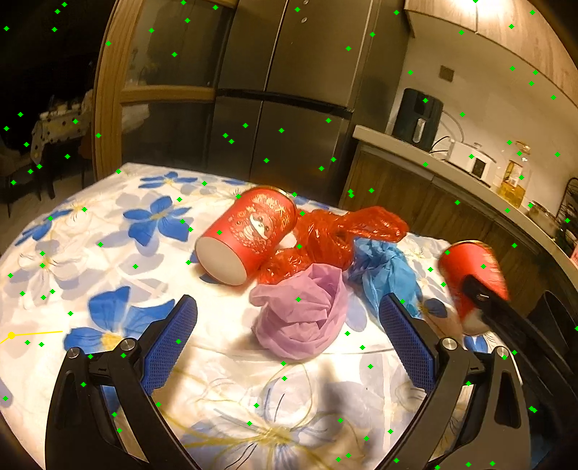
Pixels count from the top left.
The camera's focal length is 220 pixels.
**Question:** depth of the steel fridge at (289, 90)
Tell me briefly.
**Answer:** Its depth is about 703 mm.

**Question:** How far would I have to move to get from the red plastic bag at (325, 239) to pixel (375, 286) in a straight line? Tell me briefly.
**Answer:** Around 67 mm.

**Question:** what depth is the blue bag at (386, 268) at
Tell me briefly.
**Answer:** Looks like 195 mm.

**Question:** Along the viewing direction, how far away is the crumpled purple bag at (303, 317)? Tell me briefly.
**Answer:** 133 mm or so.

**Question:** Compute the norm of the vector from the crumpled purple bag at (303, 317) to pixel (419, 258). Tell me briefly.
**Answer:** ~296 mm

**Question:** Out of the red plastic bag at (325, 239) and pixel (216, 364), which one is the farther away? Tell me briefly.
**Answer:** The red plastic bag at (325, 239), by depth.

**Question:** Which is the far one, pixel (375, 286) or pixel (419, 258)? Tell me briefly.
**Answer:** Pixel (419, 258), it's more distant.

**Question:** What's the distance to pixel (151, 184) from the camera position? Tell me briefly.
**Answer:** Pixel (151, 184) sits about 309 mm away.

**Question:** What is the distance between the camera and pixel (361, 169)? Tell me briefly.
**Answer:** Maybe 804 mm.

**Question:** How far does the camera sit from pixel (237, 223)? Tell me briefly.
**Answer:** Looks like 171 mm.

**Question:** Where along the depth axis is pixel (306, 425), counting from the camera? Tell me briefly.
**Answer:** Estimated at 100 mm.

